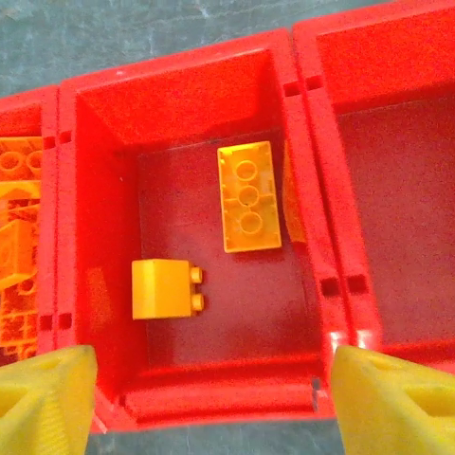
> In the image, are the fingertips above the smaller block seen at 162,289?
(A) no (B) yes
A
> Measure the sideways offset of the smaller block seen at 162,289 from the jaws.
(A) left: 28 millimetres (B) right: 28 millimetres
A
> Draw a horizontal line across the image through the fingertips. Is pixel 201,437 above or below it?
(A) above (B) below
B
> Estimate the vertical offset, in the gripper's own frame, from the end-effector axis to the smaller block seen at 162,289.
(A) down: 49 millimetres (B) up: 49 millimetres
A
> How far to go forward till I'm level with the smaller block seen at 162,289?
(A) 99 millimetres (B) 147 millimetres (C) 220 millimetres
A
